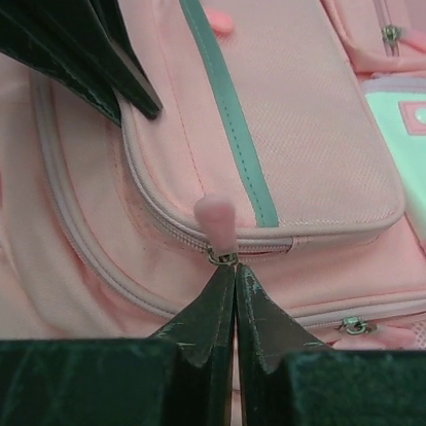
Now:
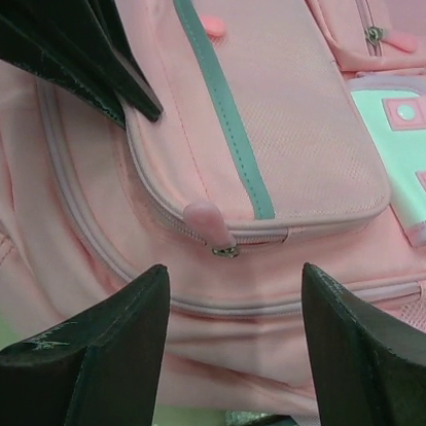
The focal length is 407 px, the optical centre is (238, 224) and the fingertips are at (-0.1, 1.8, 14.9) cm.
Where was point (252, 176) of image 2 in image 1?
[255, 181]
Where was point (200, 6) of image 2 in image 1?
[207, 2]
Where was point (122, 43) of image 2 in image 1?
[119, 32]
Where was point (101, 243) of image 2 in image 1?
[91, 247]
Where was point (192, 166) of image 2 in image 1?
[191, 168]
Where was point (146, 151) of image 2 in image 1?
[142, 151]
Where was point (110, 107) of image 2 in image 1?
[105, 102]
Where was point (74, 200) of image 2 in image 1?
[65, 200]
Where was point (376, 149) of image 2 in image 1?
[390, 155]
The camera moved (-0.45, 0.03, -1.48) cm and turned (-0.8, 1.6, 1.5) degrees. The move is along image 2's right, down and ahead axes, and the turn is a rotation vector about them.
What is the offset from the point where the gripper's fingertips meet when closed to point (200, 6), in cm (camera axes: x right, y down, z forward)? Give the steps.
Same point in image 1: (207, 2)
Lens distortion: small
With the camera's turn undone = (207, 2) rotated by (0.8, -1.6, -1.5) degrees = (189, -5)
Parallax in x = 189 − 200 = -11 px
Pixels from centre = 189 − 238 = -49 px
Depth = (focal length × move right − pixels from centre × move ahead) / parallax = (407 × (-0.45) − (-49) × (-1.48)) / (-11) = (-183.15 − 72.52) / (-11) = -255.67 / (-11) = 23.2 cm
Right of the camera = (x − centre x) × depth / focal length = (200 − 238) × 23.2 / 407 = -2.2 cm
Down from the camera = (y − centre y) × depth / focal length = (6 − 224) × 23.2 / 407 = -12.4 cm
From the fingertips = (right, down, depth) − fingertips = (-2.2, -12.4, 23.2) − (-0.1, 1.8, 14.9) = (-2.1, -14.2, 8.3) cm
Is that point where the fingertips would close? no
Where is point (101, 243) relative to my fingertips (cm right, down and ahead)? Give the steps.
Same point in image 1: (91, 247)
Lens distortion: small
With the camera's turn undone = (91, 247) rotated by (0.8, -1.6, -1.5) degrees = (79, 246)
Parallax in x = 79 − 101 = -22 px
Pixels from centre = 79 − 238 = -159 px
Depth = (focal length × move right − pixels from centre × move ahead) / parallax = (407 × (-0.45) − (-159) × (-1.48)) / (-22) = (-183.15 − 235.32) / (-22) = -418.47 / (-22) = 19.0 cm
Right of the camera = (x − centre x) × depth / focal length = (101 − 238) × 19.0 / 407 = -6.4 cm
Down from the camera = (y − centre y) × depth / focal length = (243 − 224) × 19.0 / 407 = 0.9 cm
From the fingertips = (right, down, depth) − fingertips = (-6.4, 0.9, 19.0) − (-0.1, 1.8, 14.9) = (-6.3, -0.9, 4.1) cm
Is that point where the fingertips would close? no
